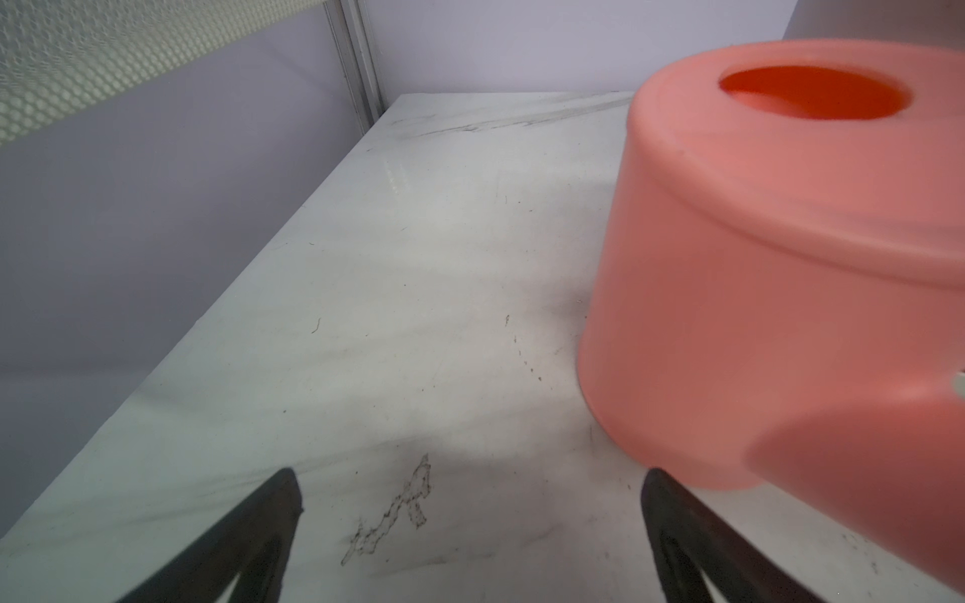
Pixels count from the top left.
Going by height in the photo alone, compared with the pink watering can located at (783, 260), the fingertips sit lower.
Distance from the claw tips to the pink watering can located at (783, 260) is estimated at 8.6 cm.
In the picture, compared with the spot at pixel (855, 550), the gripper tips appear higher.
